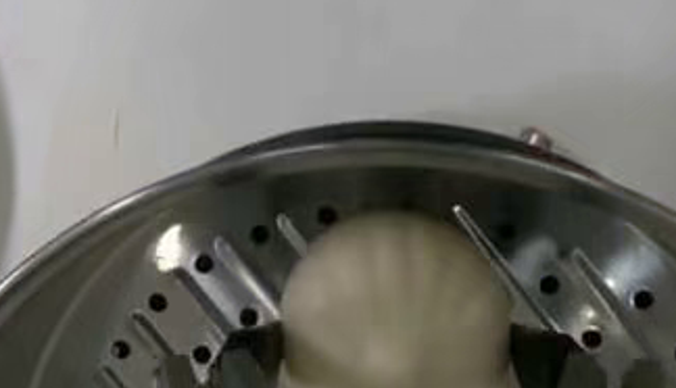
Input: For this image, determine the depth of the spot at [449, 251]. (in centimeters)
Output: 24.0 centimeters
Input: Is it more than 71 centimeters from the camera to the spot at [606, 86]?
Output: No
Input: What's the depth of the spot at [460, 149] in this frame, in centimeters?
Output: 17.0 centimeters
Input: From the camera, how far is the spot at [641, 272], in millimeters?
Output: 236 millimeters
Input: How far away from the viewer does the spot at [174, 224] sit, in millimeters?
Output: 248 millimeters
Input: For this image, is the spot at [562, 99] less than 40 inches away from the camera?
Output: Yes
